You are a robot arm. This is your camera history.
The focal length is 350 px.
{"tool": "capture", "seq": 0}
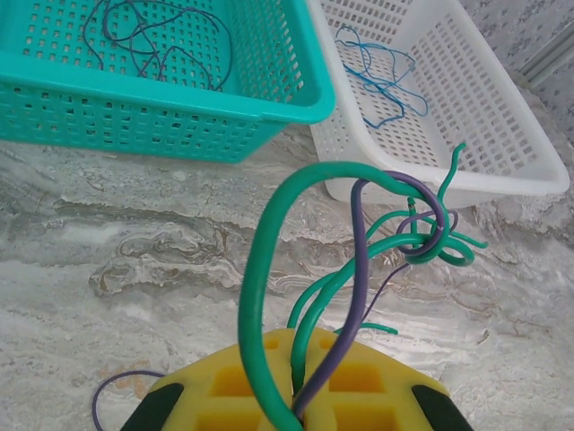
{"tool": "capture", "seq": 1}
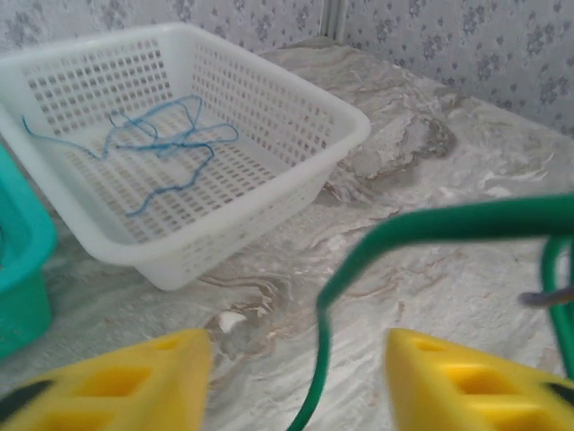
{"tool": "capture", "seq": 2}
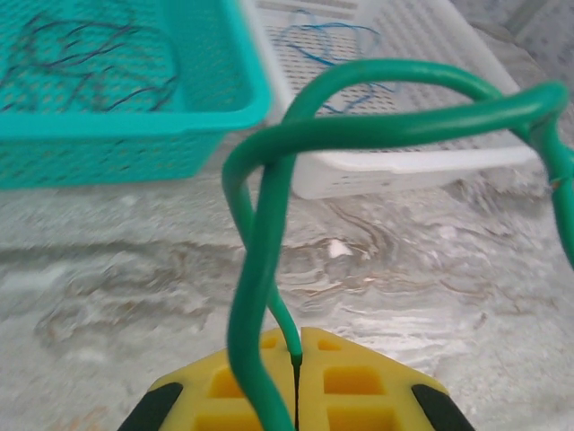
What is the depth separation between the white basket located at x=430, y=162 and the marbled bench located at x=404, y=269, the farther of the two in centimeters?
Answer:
7.8
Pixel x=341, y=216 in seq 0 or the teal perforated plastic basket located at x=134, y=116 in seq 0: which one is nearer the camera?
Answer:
teal perforated plastic basket located at x=134, y=116 in seq 0
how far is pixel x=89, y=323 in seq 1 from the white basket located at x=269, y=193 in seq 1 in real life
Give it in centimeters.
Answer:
18.3
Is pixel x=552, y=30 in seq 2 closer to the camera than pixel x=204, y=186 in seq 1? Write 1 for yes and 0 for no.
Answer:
0
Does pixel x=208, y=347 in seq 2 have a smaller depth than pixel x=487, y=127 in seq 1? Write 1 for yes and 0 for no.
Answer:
1
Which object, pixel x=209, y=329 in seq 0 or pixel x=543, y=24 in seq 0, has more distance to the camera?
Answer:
pixel x=543, y=24 in seq 0
